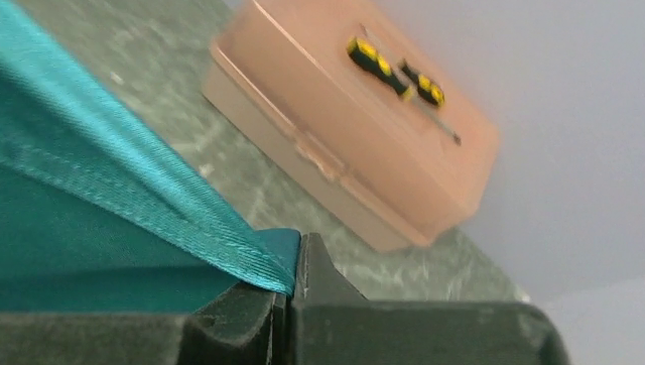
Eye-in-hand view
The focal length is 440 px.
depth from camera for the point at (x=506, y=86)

0.646 metres

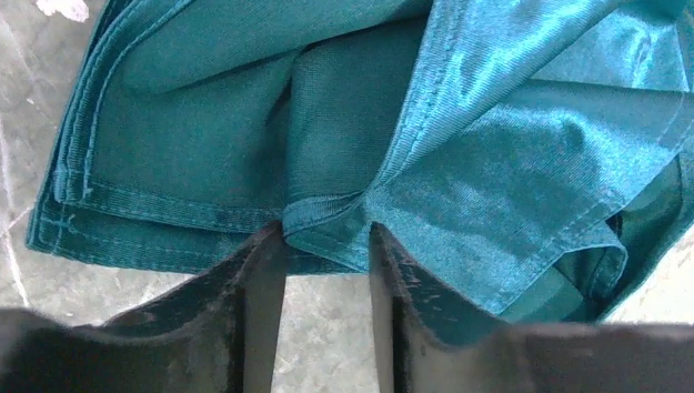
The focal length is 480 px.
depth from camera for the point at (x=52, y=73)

0.136 metres

